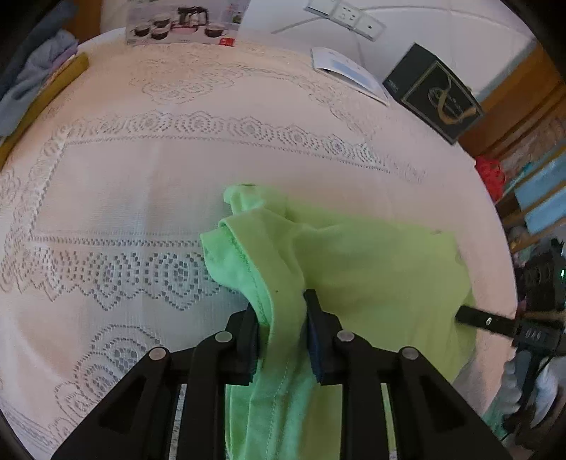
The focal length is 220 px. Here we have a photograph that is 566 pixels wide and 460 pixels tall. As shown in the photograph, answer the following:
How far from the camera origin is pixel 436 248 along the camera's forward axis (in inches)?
7.34

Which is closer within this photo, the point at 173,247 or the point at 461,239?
the point at 173,247

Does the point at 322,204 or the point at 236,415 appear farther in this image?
the point at 322,204

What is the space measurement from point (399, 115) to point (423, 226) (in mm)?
270

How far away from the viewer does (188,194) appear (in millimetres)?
127

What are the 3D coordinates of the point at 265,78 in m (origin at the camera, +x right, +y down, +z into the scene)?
(-0.021, -0.199, 0.215)

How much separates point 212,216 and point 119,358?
0.334 ft

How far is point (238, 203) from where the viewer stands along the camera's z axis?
0.13 meters

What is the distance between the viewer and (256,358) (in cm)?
7.8

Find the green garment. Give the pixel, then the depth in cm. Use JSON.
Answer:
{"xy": [371, 269], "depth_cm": 14.3}

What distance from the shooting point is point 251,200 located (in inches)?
4.95

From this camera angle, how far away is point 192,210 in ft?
0.41

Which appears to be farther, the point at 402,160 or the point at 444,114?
the point at 444,114

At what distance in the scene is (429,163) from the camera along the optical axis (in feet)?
0.95

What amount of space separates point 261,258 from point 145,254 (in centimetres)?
6.8

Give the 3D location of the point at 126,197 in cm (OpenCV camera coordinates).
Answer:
(-10.0, -2.7, 11.1)

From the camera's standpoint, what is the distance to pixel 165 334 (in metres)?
0.09

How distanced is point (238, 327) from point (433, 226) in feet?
0.79
